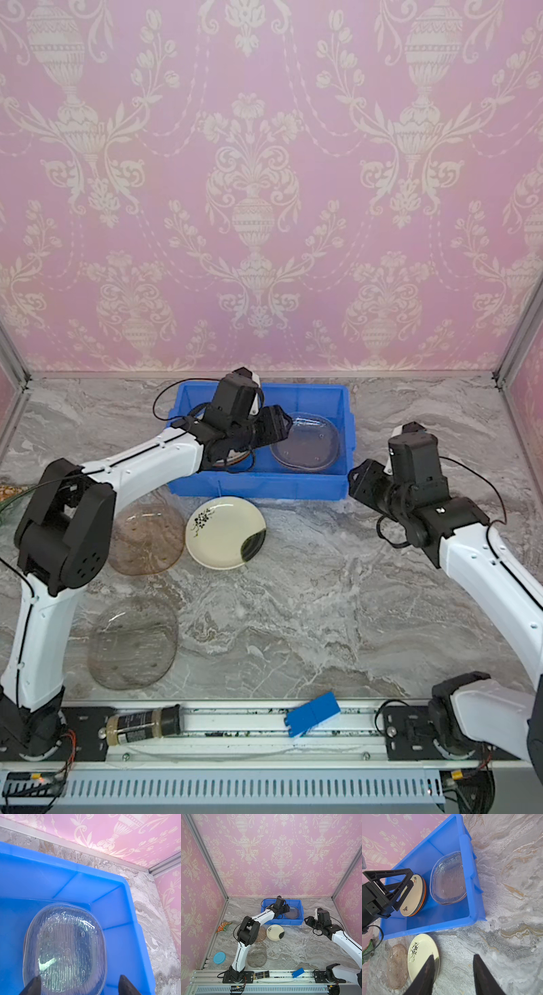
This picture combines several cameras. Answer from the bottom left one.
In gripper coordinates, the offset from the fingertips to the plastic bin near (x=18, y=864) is 62 mm left, 69 mm up and 75 mm forward.
